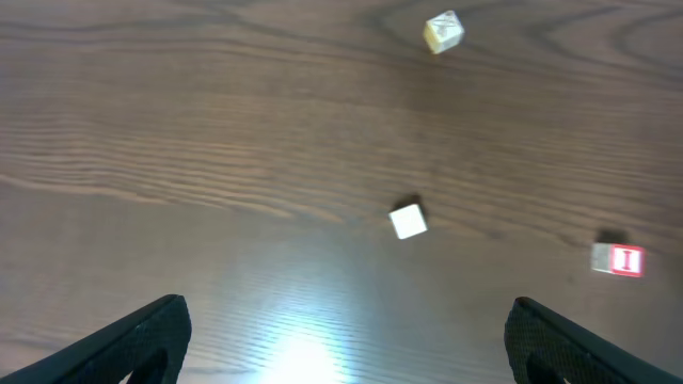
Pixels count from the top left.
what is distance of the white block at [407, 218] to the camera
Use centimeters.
Depth: 37.1 centimeters.

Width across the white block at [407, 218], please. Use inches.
Just about 1.2 inches.

